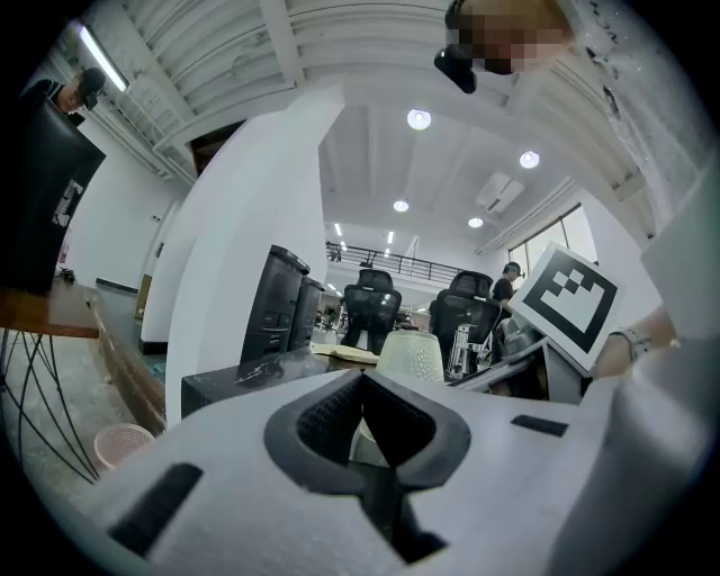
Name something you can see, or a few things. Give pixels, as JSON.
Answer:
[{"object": "cup", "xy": [411, 354]}]

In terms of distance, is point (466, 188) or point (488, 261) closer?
point (466, 188)

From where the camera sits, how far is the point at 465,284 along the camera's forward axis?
1041 mm

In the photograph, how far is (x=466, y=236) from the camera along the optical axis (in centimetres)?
622.6

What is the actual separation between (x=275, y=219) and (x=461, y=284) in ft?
3.850

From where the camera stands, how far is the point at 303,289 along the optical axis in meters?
1.822

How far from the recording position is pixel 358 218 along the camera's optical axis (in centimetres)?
670.2

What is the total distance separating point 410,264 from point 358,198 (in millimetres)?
3443

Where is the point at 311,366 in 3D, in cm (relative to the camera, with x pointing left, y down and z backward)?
(10.6, 16.9, -33.4)

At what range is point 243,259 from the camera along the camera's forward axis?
22.93 inches

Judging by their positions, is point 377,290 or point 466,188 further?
point 466,188

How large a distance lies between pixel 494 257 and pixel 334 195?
23.320ft

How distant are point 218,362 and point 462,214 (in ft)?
24.644

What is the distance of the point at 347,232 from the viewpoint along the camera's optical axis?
23.349 ft

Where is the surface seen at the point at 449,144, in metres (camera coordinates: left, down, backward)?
(-2.503, -4.041, -3.644)

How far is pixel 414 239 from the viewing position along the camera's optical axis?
264.61 inches

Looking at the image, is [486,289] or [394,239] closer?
[486,289]

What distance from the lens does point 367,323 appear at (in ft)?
4.719
